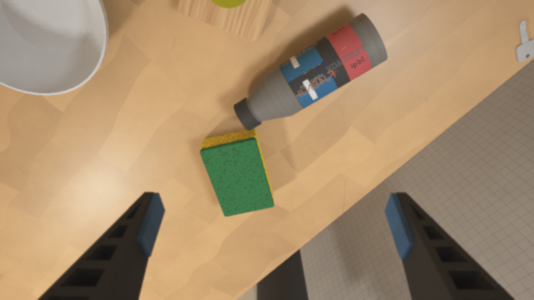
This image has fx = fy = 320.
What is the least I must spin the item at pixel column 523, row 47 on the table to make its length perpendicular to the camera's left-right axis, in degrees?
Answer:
24°
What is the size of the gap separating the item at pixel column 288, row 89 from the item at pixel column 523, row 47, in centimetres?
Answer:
14 cm
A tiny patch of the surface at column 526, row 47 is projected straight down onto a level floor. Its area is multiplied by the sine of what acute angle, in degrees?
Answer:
89°
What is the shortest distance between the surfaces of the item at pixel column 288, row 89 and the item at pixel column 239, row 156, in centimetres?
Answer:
1 cm
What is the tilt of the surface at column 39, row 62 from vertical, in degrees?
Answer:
46°
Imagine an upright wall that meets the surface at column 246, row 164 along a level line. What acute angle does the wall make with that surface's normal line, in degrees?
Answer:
0°
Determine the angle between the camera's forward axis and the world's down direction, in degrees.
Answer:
30°
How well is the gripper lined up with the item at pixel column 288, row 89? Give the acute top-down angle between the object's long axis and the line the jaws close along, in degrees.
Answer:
32°
